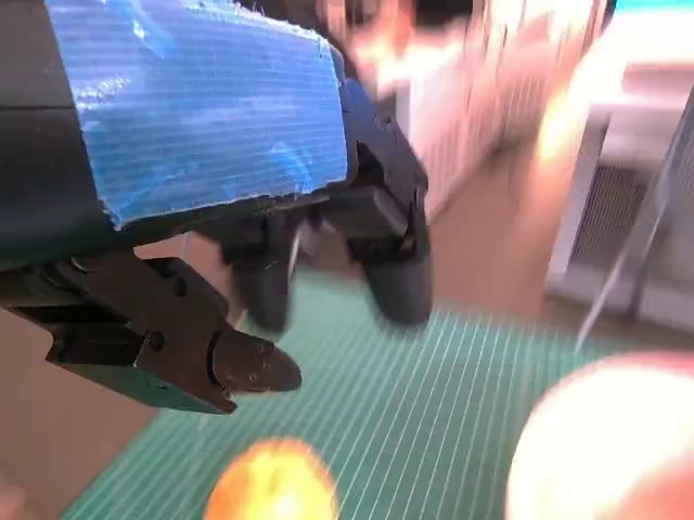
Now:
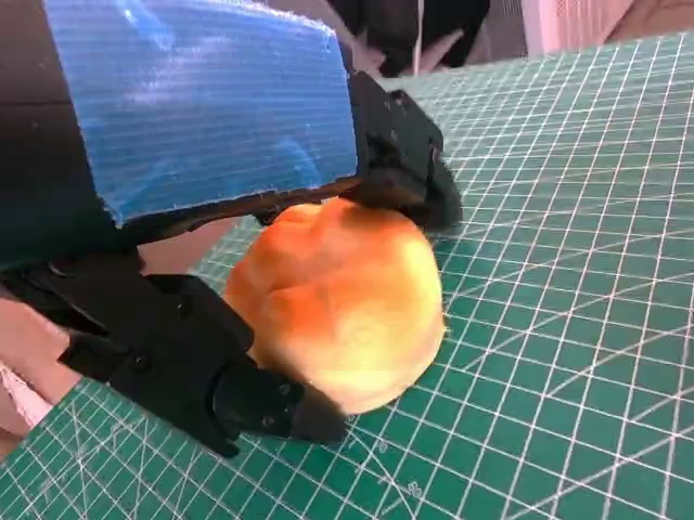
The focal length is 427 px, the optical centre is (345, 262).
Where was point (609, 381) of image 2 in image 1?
out of view
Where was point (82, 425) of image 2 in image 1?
out of view
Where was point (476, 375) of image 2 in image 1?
out of view
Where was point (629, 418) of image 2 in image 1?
out of view
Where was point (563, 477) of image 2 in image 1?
out of view
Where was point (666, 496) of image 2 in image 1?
out of view
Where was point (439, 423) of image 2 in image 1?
out of view
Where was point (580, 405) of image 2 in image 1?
out of view
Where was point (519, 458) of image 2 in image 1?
out of view
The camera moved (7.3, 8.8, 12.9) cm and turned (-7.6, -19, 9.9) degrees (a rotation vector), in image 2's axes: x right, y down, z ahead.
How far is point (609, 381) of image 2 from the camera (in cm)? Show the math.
Same point in image 1: out of view, so can't triangulate
Estimated depth ≈ 11.4 cm
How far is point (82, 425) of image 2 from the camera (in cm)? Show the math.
Same point in image 1: out of view, so can't triangulate
Estimated depth ≈ 18.2 cm
